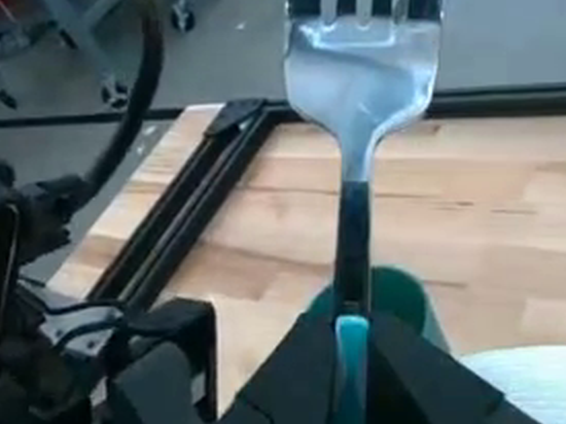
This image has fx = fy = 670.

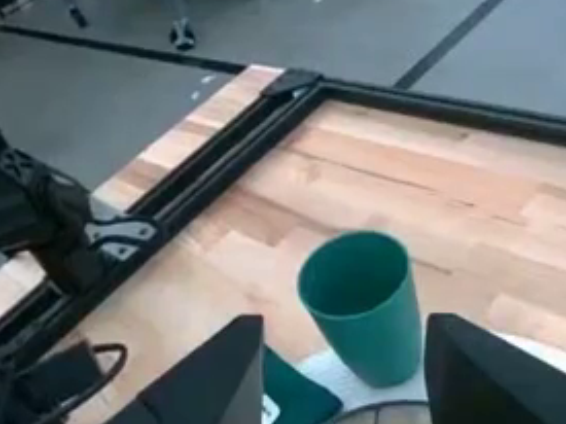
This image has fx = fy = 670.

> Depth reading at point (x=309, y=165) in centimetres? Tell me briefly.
Approximately 74.1 centimetres.
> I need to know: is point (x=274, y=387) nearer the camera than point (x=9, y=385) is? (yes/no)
no
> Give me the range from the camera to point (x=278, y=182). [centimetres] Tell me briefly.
73.7 centimetres.
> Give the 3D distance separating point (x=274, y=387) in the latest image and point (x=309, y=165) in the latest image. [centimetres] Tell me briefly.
roughly 29.6 centimetres
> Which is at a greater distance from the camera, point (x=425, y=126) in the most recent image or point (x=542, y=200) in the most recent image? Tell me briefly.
Point (x=425, y=126) in the most recent image.
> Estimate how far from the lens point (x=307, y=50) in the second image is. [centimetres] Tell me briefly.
Around 272.4 centimetres.
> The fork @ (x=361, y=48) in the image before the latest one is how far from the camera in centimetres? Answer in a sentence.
The fork @ (x=361, y=48) in the image before the latest one sits about 11.5 centimetres away.
